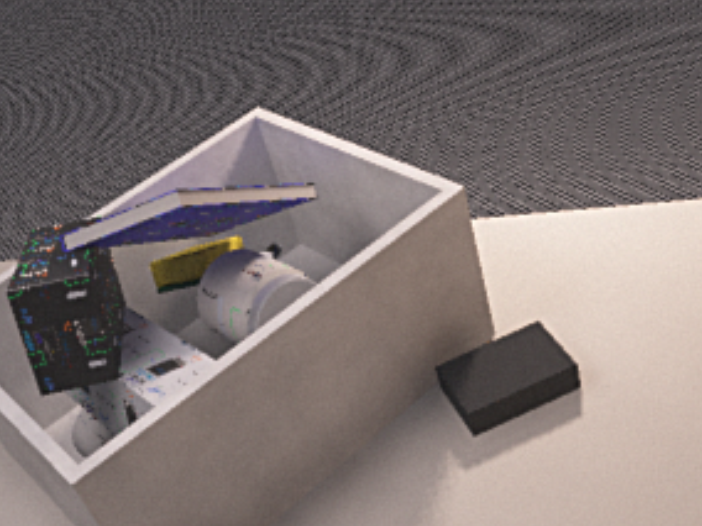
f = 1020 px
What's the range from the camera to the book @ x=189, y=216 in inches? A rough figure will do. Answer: About 33 inches from the camera.
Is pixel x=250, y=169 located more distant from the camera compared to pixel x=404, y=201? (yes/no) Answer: yes
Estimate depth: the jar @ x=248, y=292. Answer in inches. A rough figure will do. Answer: I'd estimate 34 inches.
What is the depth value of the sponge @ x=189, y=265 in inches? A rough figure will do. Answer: The depth is 37 inches.
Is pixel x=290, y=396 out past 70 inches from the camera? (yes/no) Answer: no
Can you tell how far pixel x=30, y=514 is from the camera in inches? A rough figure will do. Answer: It's about 37 inches away.
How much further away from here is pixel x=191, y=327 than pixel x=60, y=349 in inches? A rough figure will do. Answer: It's 11 inches farther away.
